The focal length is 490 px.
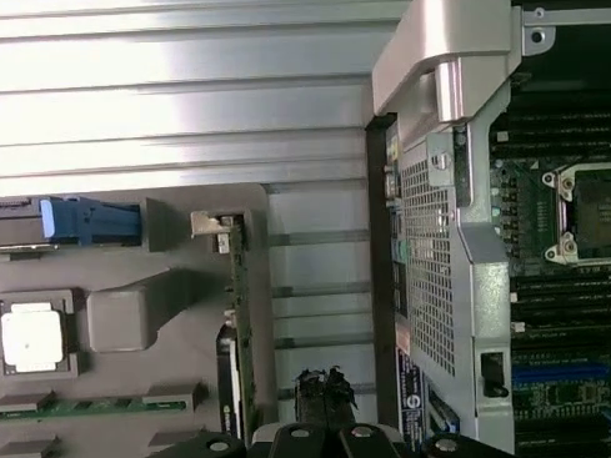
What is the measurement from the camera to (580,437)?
364 millimetres

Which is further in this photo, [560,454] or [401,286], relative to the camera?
[560,454]

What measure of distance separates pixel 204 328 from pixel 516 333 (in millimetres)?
233

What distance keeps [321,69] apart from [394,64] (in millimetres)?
124

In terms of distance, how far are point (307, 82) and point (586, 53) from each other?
7.31 inches

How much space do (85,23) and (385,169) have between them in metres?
0.248

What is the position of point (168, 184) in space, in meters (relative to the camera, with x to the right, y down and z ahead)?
(-0.104, -0.034, 0.373)

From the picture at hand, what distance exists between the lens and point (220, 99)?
37.3 centimetres

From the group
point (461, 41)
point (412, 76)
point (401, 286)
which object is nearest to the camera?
point (461, 41)

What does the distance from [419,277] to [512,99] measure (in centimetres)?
16.2

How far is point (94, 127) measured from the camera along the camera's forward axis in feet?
1.214

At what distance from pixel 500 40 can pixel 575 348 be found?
0.258 m

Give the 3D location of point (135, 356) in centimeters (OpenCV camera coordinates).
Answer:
(-12.9, 9.7, 36.7)

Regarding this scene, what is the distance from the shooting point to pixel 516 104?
358 mm

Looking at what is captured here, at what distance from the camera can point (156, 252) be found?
0.367 m

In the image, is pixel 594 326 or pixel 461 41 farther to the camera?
pixel 594 326

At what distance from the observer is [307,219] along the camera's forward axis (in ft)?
1.240

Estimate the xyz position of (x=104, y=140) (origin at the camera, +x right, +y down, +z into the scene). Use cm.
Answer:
(-15.2, -6.7, 37.1)

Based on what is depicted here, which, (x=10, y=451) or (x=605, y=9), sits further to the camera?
(x=10, y=451)

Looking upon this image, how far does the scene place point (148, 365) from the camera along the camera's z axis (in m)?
0.367

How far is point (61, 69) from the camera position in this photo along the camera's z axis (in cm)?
36.9

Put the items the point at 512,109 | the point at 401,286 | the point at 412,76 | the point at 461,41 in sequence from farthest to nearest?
the point at 512,109
the point at 401,286
the point at 412,76
the point at 461,41

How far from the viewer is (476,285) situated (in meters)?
0.209
